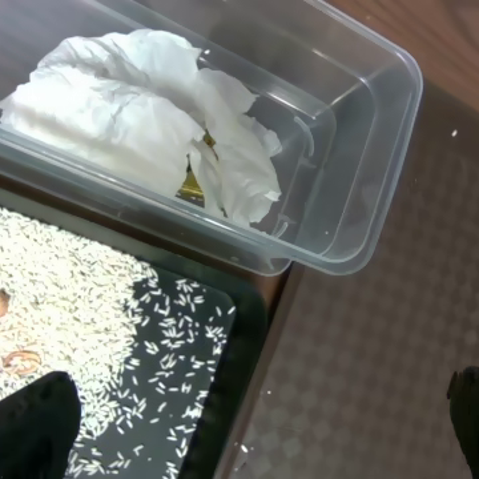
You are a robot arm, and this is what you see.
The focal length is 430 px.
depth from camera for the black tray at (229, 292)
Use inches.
Around 11.8 in

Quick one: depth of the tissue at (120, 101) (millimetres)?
Around 220 mm

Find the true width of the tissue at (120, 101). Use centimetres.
Around 13.9 cm

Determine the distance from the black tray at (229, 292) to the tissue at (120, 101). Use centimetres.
Around 14.2 cm

